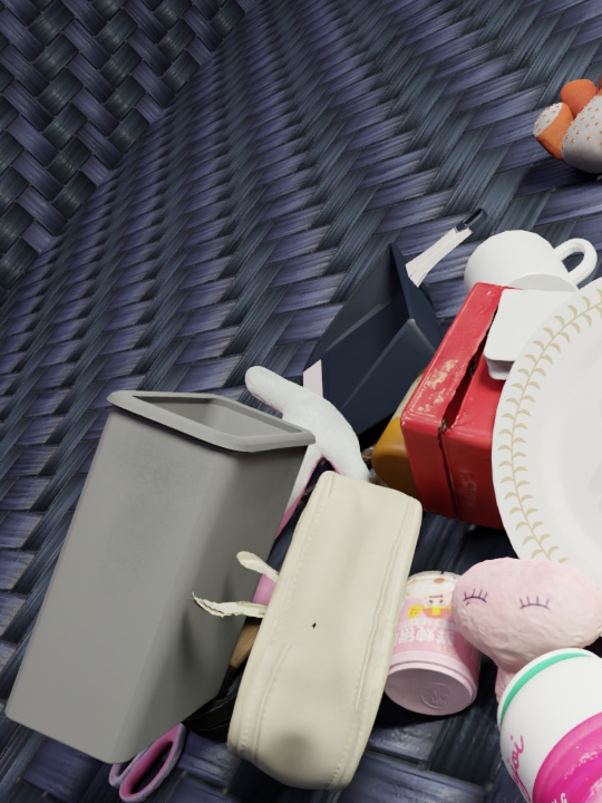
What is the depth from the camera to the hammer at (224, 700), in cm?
88.0
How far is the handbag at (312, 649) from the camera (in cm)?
72.5
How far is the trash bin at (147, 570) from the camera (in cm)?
72.5
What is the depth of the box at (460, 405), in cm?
78.6
